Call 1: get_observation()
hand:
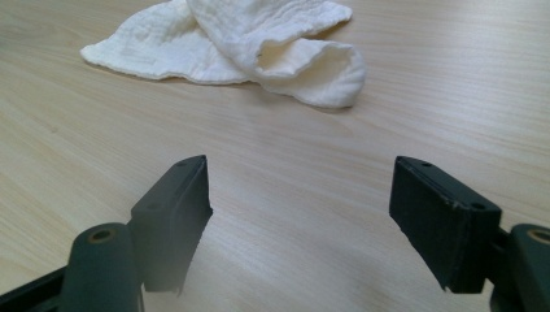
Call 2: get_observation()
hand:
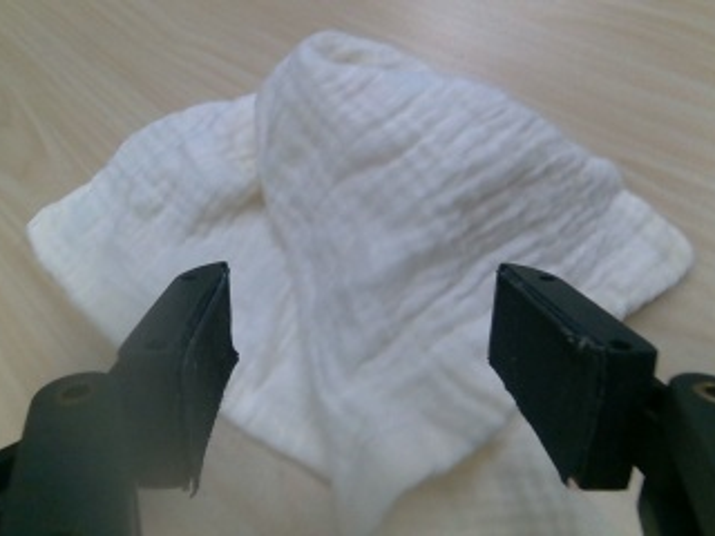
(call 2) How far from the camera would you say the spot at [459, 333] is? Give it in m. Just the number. 0.177
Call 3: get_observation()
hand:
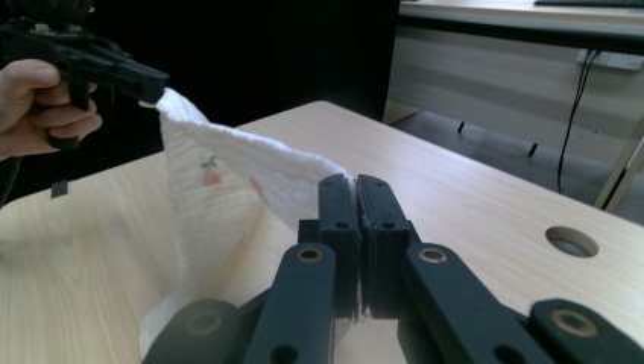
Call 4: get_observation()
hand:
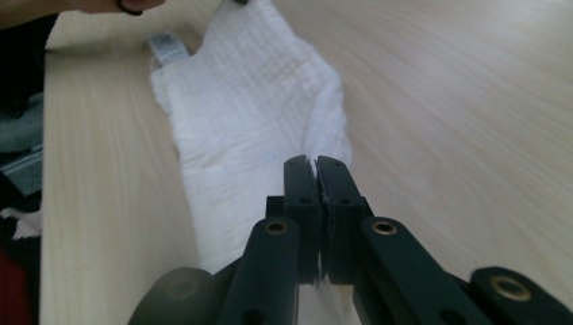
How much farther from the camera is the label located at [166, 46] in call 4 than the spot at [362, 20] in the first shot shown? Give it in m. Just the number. 0.044
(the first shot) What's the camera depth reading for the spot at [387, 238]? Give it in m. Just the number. 0.136
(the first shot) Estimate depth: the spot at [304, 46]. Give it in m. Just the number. 0.208
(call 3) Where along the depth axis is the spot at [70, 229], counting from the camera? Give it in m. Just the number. 0.424
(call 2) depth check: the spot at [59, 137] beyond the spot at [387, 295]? Yes.
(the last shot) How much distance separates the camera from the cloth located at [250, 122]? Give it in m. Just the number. 0.239
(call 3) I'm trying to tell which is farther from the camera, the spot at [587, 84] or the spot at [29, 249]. spot at [587, 84]
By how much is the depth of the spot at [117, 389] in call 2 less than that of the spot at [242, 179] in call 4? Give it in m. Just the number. 0.140
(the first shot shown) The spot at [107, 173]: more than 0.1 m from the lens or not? Yes.
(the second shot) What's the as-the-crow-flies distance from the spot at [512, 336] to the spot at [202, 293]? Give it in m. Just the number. 0.058
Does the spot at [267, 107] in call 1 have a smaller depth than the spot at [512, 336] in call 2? No.
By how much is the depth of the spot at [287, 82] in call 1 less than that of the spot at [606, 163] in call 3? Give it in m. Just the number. 1.007
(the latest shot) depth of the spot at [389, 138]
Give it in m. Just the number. 0.217
